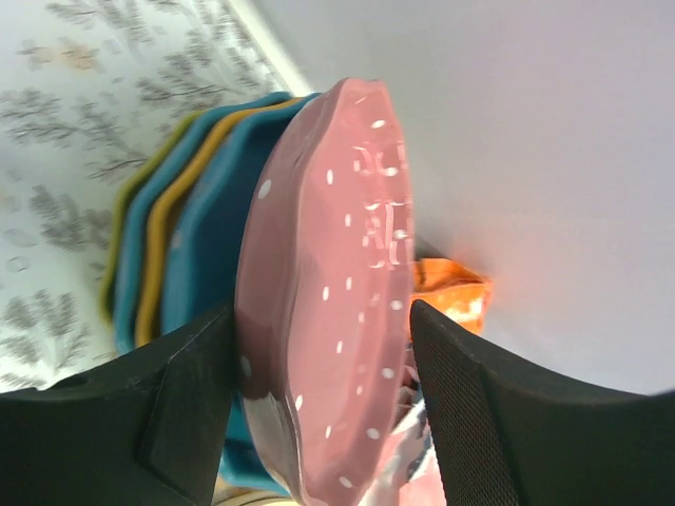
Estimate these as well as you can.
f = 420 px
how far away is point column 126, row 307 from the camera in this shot About 16.4 cm
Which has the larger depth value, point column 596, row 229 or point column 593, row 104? Point column 596, row 229
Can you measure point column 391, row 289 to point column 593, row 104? About 15.0 cm
